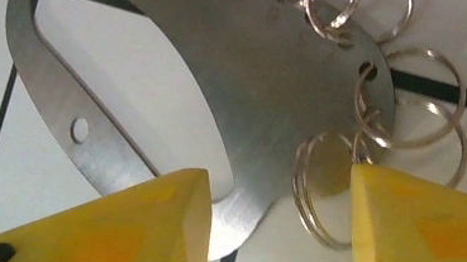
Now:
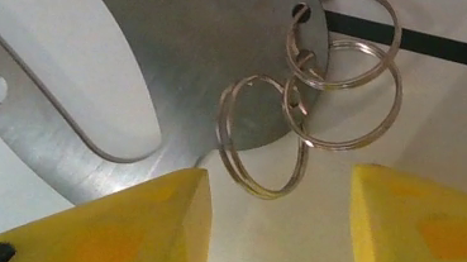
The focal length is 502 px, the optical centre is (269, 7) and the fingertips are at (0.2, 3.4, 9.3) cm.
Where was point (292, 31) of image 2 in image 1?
[360, 87]
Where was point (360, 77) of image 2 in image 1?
[427, 136]
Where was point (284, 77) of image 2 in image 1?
[352, 132]
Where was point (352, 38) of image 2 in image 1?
[418, 96]
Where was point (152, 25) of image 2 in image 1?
[224, 77]
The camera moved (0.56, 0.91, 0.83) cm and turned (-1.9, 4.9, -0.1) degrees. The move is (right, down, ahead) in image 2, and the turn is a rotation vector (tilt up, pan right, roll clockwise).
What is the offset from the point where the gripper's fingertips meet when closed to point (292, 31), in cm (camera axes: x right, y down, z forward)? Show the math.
In image 1: (360, 87)
Lens distortion: small
Corrected for the turn = (360, 87) rotated by (1.9, -4.9, 0.1) degrees = (316, 69)
Shift in y = 69 - 31 = 38 px
Pixels from centre = 69 - 7 = 62 px
Depth = (focal length * move down - pixels from centre * move ahead) / shift = (502 * 0.91 - 62 * 0.83) / 38 = (456.82 - 51.46) / 38 = 405.36 / 38 = 10.7 cm
Right of the camera = (x - centre x) * depth / focal length = (292 - 269) * 10.7 / 502 = 0.5 cm
Down from the camera = (y - centre y) * depth / focal length = (31 - 7) * 10.7 / 502 = 0.5 cm
Offset = (right, down, depth) - fingertips = (0.5, 0.5, 10.7) - (0.2, 3.4, 9.3) = (0.3, -2.9, 1.4) cm
Between the fingers? no
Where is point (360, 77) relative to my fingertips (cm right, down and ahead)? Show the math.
In image 1: (427, 136)
Lens distortion: small
Corrected for the turn = (427, 136) rotated by (1.9, -4.9, 0.1) degrees = (380, 116)
Shift in y = 116 - 77 = 39 px
Pixels from centre = 116 - 7 = 109 px
Depth = (focal length * move down - pixels from centre * move ahead) / shift = (502 * 0.91 - 109 * 0.83) / 39 = (456.82 - 90.47) / 39 = 366.35 / 39 = 9.4 cm
Right of the camera = (x - centre x) * depth / focal length = (360 - 269) * 9.4 / 502 = 1.7 cm
Down from the camera = (y - centre y) * depth / focal length = (77 - 7) * 9.4 / 502 = 1.3 cm
Offset = (right, down, depth) - fingertips = (1.7, 1.3, 9.4) - (0.2, 3.4, 9.3) = (1.5, -2.1, 0.1) cm
Between the fingers? no
